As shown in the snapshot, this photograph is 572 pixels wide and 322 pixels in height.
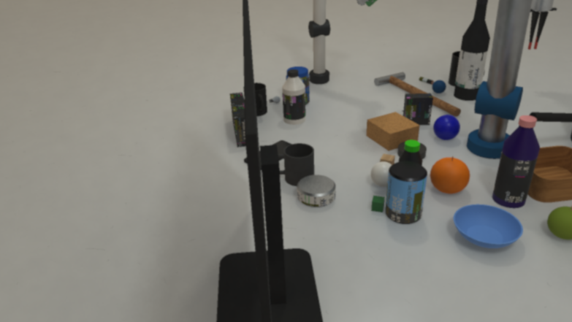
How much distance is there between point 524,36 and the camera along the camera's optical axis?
102.9cm

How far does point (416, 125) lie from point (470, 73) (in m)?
0.341

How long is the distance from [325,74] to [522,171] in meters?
0.820

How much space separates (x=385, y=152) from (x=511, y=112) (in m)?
0.302

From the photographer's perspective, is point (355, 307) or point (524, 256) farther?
point (524, 256)

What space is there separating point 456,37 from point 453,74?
561mm

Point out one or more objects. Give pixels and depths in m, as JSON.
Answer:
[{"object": "can", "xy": [405, 192], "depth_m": 0.932}, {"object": "bottle", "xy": [516, 165], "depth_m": 0.960}]

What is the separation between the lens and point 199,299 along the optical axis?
0.818 m

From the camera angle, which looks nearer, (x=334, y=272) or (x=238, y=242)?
(x=334, y=272)

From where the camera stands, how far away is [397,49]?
1.948 meters

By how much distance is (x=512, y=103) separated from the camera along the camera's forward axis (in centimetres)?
110.6

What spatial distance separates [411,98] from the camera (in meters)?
1.313

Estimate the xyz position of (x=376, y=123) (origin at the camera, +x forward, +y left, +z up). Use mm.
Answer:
(1261, -238, 98)

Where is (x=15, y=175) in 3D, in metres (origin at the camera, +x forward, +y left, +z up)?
(1.199, 0.690, -0.037)

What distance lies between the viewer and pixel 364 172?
1150 millimetres

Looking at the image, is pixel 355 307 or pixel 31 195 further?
pixel 31 195

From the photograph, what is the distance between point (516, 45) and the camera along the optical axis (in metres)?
1.033

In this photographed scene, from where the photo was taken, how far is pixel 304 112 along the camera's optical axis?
138.7 cm
